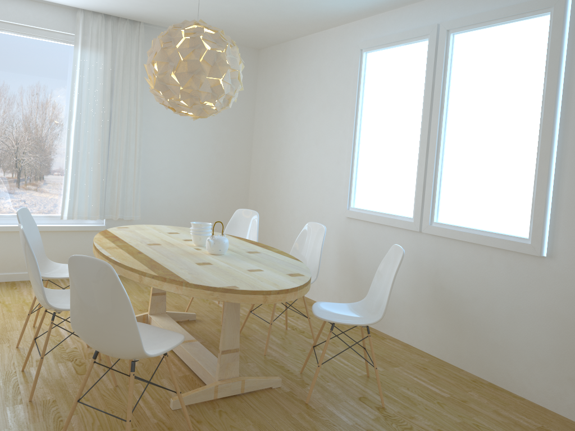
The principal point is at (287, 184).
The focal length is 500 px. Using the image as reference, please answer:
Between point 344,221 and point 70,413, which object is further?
point 344,221

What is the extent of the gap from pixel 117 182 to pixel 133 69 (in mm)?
1201

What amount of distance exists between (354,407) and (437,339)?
3.74 ft

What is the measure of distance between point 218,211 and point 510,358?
144 inches

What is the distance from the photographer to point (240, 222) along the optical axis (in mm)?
4522

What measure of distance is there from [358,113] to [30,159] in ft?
10.6

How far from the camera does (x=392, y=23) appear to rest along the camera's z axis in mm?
4191

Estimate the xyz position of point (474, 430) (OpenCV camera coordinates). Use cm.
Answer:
(99, 131, 265)

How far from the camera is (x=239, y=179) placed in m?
6.08

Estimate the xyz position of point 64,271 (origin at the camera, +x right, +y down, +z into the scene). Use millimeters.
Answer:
(-1592, 628, 3553)

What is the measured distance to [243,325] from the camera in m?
3.78

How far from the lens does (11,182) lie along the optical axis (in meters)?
4.84

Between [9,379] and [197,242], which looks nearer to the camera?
[9,379]

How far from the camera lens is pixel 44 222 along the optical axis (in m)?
4.99

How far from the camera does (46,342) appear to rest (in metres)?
2.67

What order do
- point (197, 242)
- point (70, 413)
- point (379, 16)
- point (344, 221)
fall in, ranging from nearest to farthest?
point (70, 413), point (197, 242), point (379, 16), point (344, 221)

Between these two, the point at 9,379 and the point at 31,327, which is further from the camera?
the point at 31,327

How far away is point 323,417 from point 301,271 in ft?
2.58

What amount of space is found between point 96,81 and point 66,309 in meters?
3.03

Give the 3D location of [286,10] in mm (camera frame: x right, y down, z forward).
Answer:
(-8, -1550, 4432)

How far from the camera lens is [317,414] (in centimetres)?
269

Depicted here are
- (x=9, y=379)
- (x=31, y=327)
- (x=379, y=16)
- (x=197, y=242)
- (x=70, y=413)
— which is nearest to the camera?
(x=70, y=413)

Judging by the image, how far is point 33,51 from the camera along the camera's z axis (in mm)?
4852
